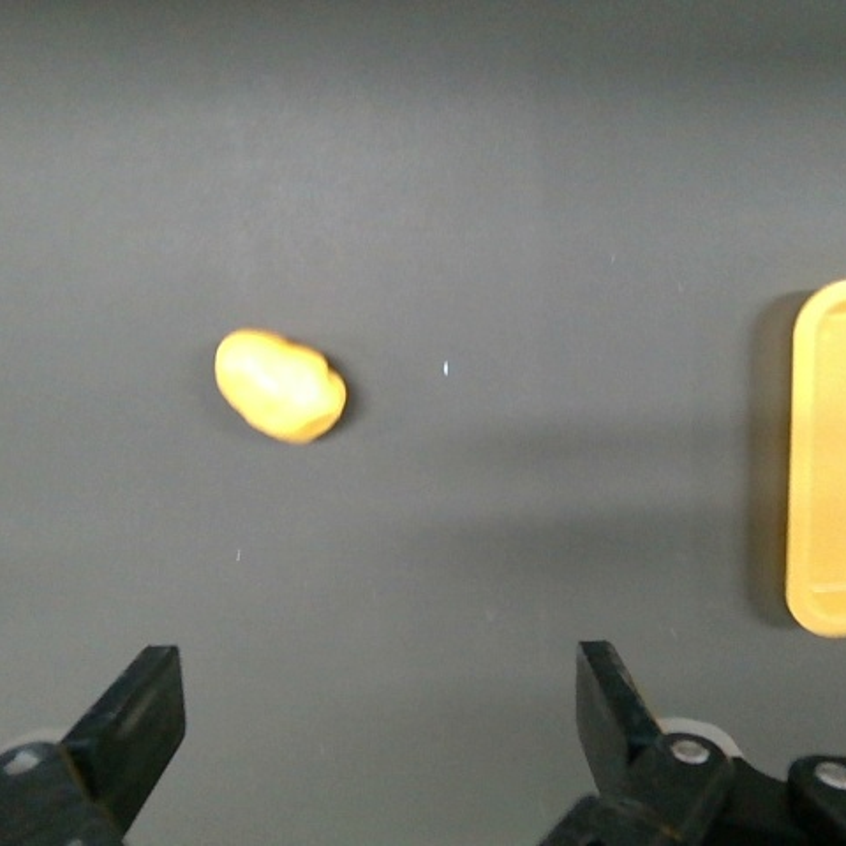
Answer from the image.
Q: Compute the up-down displacement of the yellow potato located at <281, 383> from the gripper's pointing axis in the gripper's own frame. In inches, please. Roughly is fine.
A: 3 up
Q: Distance the end effector must still advance to come level with the yellow potato located at <281, 383> (inches)? Roughly is fine. Leave out the unit.
A: 12
Q: does the tool need to go right to center on the yellow potato located at <281, 383>
Return a boolean.
A: False
